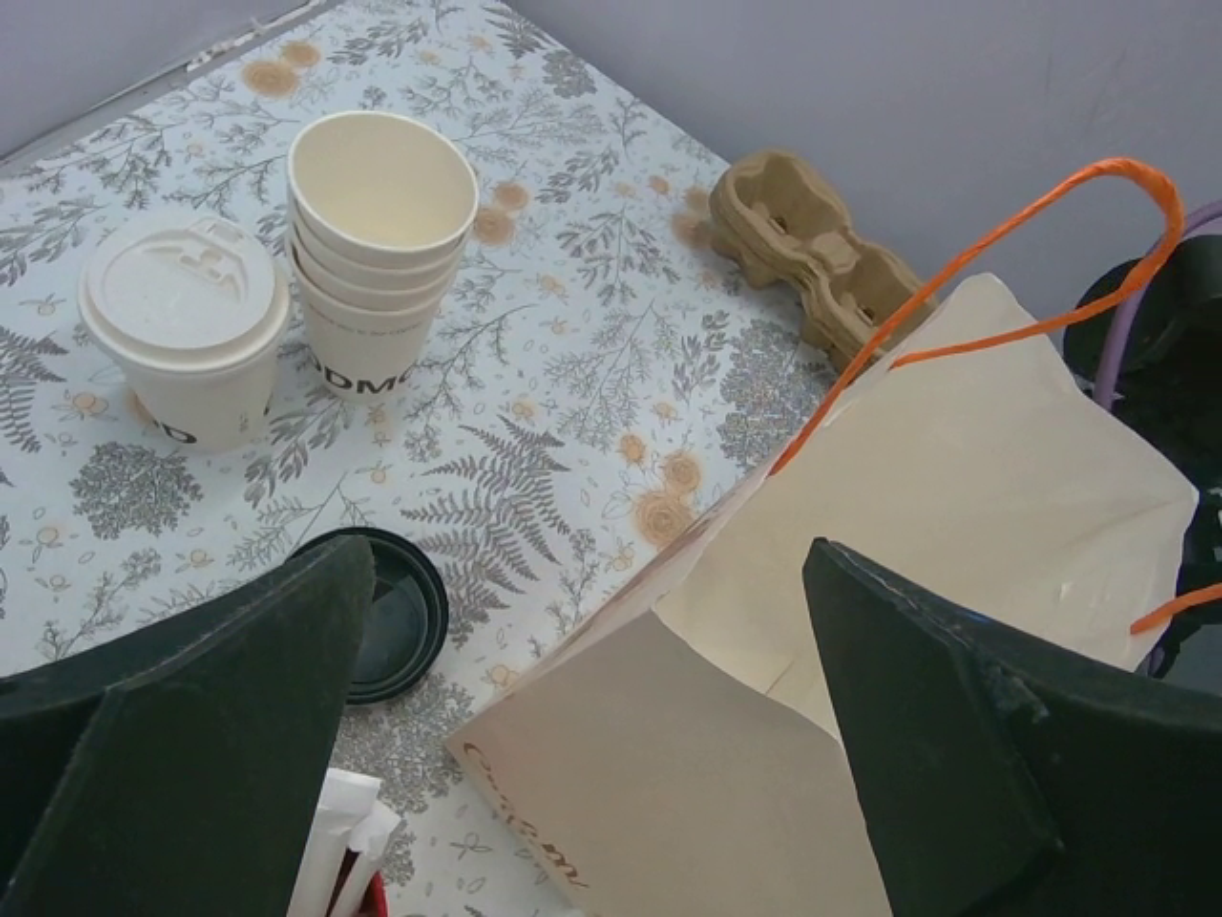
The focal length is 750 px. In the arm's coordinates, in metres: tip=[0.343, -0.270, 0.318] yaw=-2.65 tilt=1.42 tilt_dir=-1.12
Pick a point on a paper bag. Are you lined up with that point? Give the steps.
Paper bag: pixel (663, 759)
Where the gripper would land if it went straight down: (413, 773)
Offset right in the picture ≈ 0.053 m
Offset up in the picture ≈ -0.022 m
Picture right, in the arm's axes = (cos(yaw), sin(yaw)) = (cos(-2.65), sin(-2.65)) = (-0.882, -0.472)
Picture up, in the arm's axes = (-sin(yaw), cos(yaw)) = (0.472, -0.882)
Move = offset right × picture right + offset up × picture up = 0.053 × (-0.882, -0.472) + (-0.022) × (0.472, -0.882) = (-0.057, -0.006) m
Goal = tip + move = (0.343, -0.270) + (-0.057, -0.006) = (0.286, -0.276) m
Distance to move = √((-0.057)² + (-0.006)²) = 0.057 m
Lined up (within 0.02 m)? 0.057 ≥ 0.02, so no
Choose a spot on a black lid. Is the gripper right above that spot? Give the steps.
Black lid: pixel (409, 610)
Where the gripper would land if it went straight down: (413, 773)
Offset right in the picture ≈ -0.016 m
Offset up in the picture ≈ 0.081 m
Picture right, in the arm's axes = (cos(yaw), sin(yaw)) = (cos(-2.65), sin(-2.65)) = (-0.882, -0.472)
Picture up, in the arm's axes = (-sin(yaw), cos(yaw)) = (0.472, -0.882)
Move = offset right × picture right + offset up × picture up = -0.016 × (-0.882, -0.472) + 0.081 × (0.472, -0.882) = (0.052, -0.064) m
Goal = tip + move = (0.343, -0.270) + (0.052, -0.064) = (0.395, -0.334) m
Distance to move = √(0.052² + (-0.064)²) = 0.082 m
Lined up (within 0.02 m)? 0.082 ≥ 0.02, so no
